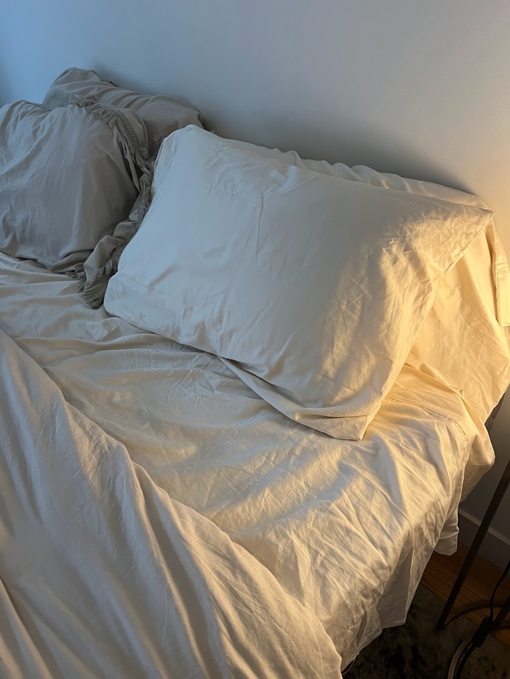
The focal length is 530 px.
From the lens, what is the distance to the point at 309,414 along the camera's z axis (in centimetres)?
94

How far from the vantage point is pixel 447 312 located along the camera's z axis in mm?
1050

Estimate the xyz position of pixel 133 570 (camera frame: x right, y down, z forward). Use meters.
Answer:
(-0.14, 0.28, 0.63)

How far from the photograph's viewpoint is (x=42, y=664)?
1.78ft

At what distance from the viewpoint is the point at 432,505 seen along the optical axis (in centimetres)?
84

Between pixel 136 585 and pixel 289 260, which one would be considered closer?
pixel 136 585

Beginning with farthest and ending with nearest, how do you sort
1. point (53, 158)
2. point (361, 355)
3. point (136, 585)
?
1. point (53, 158)
2. point (361, 355)
3. point (136, 585)

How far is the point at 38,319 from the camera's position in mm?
1135

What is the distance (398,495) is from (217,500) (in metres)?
0.28

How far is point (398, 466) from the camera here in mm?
866

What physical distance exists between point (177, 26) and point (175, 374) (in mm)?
1085

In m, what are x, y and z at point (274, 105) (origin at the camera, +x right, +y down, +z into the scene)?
(0.05, -0.61, 1.38)

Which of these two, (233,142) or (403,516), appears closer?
(403,516)

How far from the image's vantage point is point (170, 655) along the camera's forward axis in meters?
0.58

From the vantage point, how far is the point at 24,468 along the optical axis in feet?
2.43

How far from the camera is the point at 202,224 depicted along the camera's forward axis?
1060 mm

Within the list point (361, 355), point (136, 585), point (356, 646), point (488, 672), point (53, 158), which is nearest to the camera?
point (136, 585)

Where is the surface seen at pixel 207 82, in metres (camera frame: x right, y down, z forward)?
(-0.14, -0.74, 1.52)

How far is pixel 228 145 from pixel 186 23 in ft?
1.93

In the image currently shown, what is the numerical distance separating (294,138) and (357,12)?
32cm

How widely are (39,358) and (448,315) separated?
31.5 inches

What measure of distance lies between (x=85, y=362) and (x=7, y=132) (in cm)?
87
